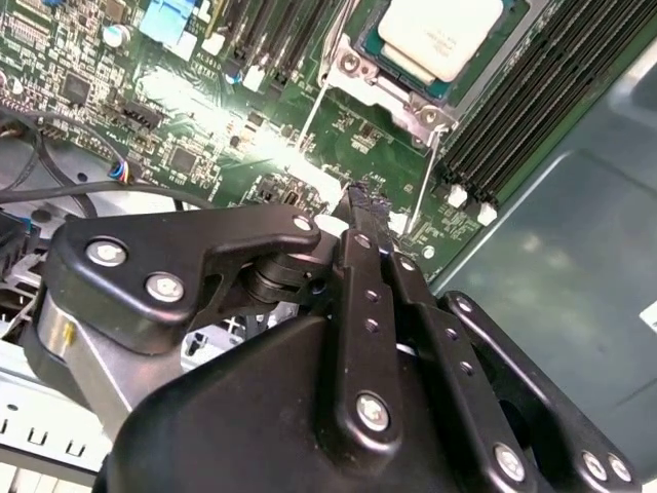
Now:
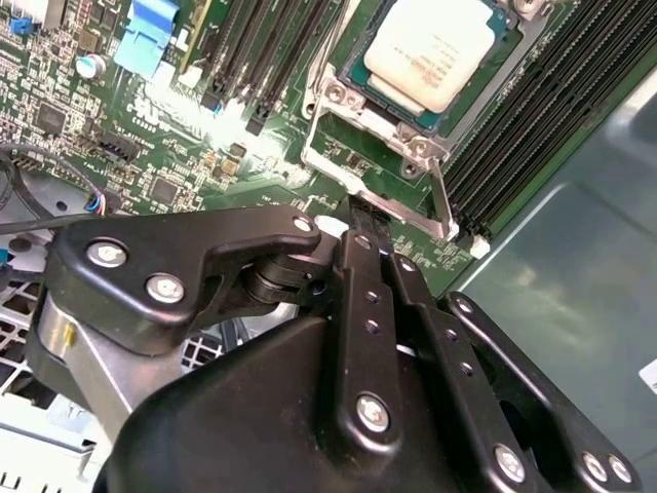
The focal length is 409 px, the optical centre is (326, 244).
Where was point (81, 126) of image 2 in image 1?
[105, 96]
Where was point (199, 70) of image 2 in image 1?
[222, 38]
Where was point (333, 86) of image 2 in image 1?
[348, 56]
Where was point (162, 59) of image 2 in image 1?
[185, 29]
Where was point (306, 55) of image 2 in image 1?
[322, 26]
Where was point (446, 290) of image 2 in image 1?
[452, 261]
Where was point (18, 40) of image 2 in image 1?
[48, 11]
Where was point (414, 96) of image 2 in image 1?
[425, 65]
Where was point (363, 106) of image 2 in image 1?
[377, 75]
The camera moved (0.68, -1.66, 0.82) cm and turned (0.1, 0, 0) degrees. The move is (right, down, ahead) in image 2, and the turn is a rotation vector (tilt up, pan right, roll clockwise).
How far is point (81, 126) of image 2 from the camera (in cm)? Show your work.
In image 1: (105, 96)
Lens distortion: small
With the camera's turn undone = (105, 96) rotated by (-0.1, 0, 0) degrees = (105, 97)
Shift in y = 97 - 126 = -29 px
Pixels from centre = 97 - 244 = -147 px
Depth = (focal length × move down - pixels from centre × move ahead) / shift = (409 × (-1.66) - (-147) × 0.82) / (-29) = (-678.94 - (-120.54)) / (-29) = -558.4 / (-29) = 19.3 cm
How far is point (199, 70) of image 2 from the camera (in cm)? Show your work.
In image 1: (222, 38)
Lens distortion: small
With the camera's turn undone = (222, 38) rotated by (-0.1, 0, 0) degrees = (222, 39)
Shift in y = 39 - 70 = -31 px
Pixels from centre = 39 - 244 = -205 px
Depth = (focal length × move down - pixels from centre × move ahead) / shift = (409 × (-1.66) - (-205) × 0.82) / (-31) = (-678.94 - (-168.1)) / (-31) = -510.84 / (-31) = 16.5 cm
